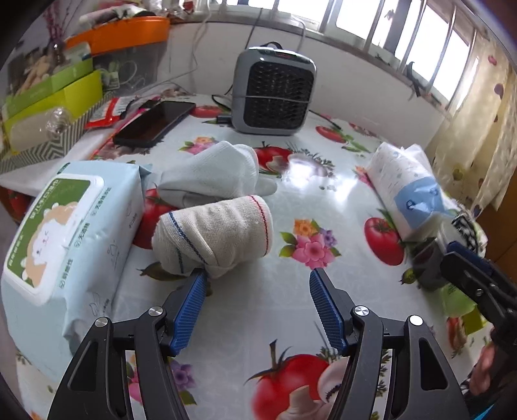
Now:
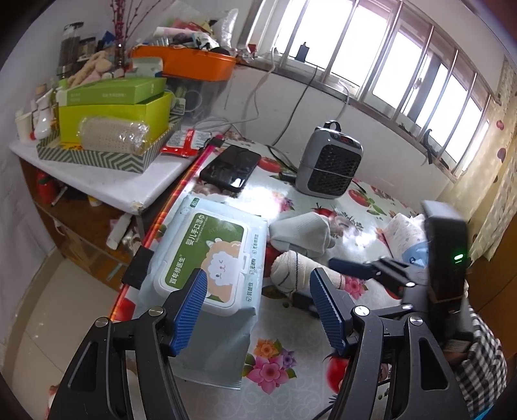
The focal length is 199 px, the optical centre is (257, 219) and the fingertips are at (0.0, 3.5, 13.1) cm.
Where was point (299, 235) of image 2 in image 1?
[196, 176]
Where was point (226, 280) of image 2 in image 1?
[43, 258]
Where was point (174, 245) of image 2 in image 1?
[24, 222]
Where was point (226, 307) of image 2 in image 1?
[36, 295]
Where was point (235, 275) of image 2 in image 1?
[53, 250]
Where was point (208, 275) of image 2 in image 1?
[31, 253]
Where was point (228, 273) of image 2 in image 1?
[48, 247]
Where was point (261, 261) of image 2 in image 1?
[103, 225]
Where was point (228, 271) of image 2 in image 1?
[48, 245]
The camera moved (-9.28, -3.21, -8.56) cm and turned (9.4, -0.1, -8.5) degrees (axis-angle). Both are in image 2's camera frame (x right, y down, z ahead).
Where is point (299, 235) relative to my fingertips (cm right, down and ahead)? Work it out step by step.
Match in image 1: (196, 176)
Lens distortion: small
Corrected for the turn = (196, 176) rotated by (-9.4, 0.1, 8.5) degrees = (202, 201)
Shift in x = 202 − 299 = -97 px
Pixels from centre = 202 − 257 = -55 px
Depth = (focal length × move right − pixels from centre × move ahead) ÷ shift = (199 × (-9.28) − (-55) × (-8.56)) ÷ (-97) = (-1846.72 − 470.8) ÷ (-97) = -2317.52 ÷ (-97) = 23.9 cm
Right of the camera = (x − centre x) × depth ÷ focal length = (299 − 257) × 23.9 ÷ 199 = 5.0 cm
Down from the camera = (y − centre y) × depth ÷ focal length = (235 − 219) × 23.9 ÷ 199 = 1.9 cm
From the fingertips = (right, down, depth) − fingertips = (5.0, 1.9, 23.9) − (0.0, 3.5, 13.1) = (5.0, -1.6, 10.8) cm
Would closing now pinch that exact spot? no
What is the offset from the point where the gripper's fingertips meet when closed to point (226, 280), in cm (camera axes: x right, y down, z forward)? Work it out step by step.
Match in image 1: (43, 258)
Lens distortion: too large to triangulate
Depth by eye ≈ 13.9 cm
Right of the camera ≈ -2.3 cm
Down from the camera ≈ 4.4 cm
From the fingertips = (right, down, depth) − fingertips = (-2.3, 4.4, 13.9) − (0.0, 3.5, 13.1) = (-2.3, 0.9, 0.8) cm
Would closing now pinch that exact spot? maybe
